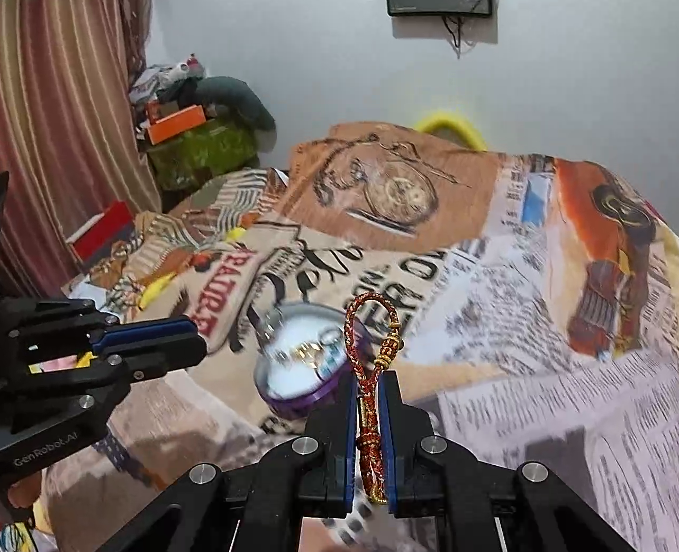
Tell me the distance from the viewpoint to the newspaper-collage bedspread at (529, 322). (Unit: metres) 0.258
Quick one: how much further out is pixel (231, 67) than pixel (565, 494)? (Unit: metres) 1.428
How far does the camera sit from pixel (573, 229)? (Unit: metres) 0.448
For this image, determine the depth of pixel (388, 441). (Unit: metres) 0.079
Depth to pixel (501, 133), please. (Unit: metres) 1.119
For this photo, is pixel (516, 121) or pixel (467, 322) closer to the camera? pixel (467, 322)
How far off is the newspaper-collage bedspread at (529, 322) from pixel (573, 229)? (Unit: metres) 0.319
